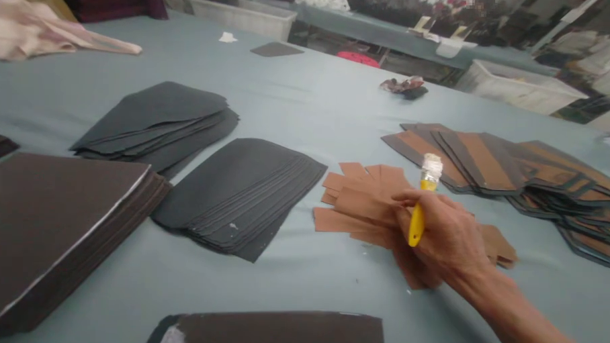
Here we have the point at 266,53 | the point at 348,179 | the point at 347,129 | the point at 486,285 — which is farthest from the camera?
the point at 266,53

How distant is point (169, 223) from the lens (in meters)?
0.246

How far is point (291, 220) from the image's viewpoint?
0.298m

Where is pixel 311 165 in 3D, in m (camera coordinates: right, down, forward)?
(0.012, -0.013, 0.368)

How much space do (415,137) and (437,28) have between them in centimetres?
245.2

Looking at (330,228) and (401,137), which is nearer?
(330,228)

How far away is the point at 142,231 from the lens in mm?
245

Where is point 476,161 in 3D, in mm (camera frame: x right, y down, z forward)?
(366, -26, 465)

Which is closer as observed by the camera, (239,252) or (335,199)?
(239,252)

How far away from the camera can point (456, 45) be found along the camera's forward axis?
5.888 ft

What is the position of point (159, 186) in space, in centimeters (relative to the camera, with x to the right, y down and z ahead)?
(-19.1, 2.6, 27.5)

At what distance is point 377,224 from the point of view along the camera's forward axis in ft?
1.026

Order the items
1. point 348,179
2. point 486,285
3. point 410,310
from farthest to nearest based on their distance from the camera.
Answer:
point 348,179 → point 410,310 → point 486,285

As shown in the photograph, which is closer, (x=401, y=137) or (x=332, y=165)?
(x=332, y=165)

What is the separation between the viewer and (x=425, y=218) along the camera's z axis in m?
0.250

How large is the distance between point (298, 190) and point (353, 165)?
14.8 centimetres

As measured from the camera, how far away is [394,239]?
304mm

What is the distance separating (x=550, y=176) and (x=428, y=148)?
228mm

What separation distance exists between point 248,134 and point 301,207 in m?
0.220

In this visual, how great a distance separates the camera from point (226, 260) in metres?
0.239

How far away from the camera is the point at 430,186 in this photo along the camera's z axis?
27.7cm

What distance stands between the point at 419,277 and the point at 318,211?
17.0 cm

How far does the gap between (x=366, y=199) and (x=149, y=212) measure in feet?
0.977
